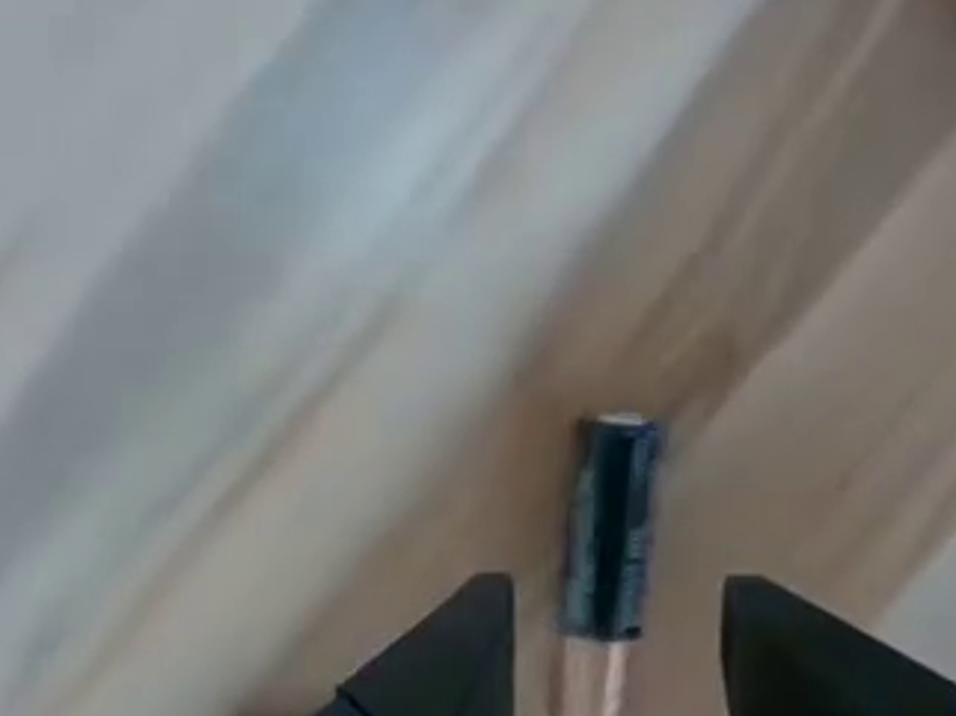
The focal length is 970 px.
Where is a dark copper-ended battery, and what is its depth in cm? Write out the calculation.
Pixel: (613, 503)
Edge pixels: (566, 568), (646, 576)
Span in pixels = sqrt((646 - 566)**2 + (576 - 568)**2) = 80 px
True span ~ 1.3 cm
Distance from the camera = focal length * true span / span in pixels = 970 * 1.3 / 80 = 15.8 cm
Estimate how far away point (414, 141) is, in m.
0.15
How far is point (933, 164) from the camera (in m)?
0.15
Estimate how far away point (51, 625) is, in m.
0.16
